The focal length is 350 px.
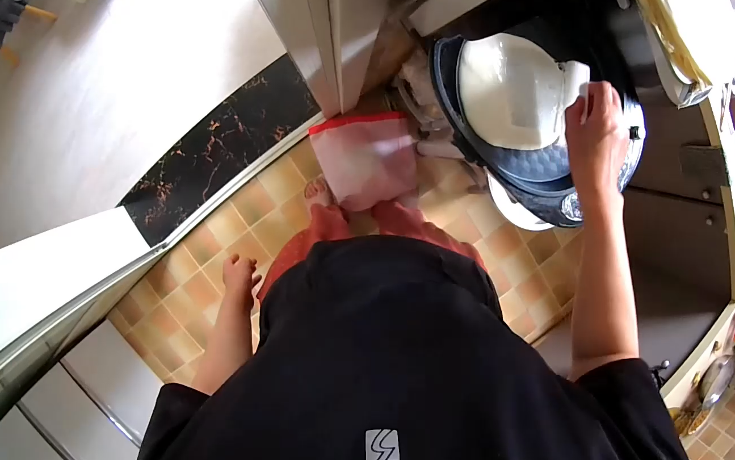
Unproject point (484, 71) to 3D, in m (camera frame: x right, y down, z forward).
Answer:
(0.159, -0.219, 0.429)

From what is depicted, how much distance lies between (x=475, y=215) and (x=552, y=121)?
91.8 centimetres

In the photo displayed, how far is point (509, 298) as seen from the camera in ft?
4.809

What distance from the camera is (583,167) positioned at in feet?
1.113

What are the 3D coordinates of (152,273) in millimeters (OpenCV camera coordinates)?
(-915, 201, 1276)

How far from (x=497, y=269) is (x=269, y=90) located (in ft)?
3.956

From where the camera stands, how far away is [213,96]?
3.846ft

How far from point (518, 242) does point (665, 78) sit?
1.149 meters

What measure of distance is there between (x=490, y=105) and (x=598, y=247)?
241 millimetres

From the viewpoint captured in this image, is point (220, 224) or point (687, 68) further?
point (220, 224)

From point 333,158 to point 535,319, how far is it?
1227 mm

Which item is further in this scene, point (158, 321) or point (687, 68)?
point (158, 321)

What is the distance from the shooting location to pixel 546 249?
1.439 m

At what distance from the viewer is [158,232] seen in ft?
4.102

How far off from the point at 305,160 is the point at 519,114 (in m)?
0.919

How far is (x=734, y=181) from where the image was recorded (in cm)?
59.6

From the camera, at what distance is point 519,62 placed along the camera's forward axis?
1.404 ft

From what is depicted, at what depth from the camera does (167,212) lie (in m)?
1.242

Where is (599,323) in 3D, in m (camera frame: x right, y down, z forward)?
(0.256, 0.113, 0.322)

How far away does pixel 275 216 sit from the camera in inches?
50.48
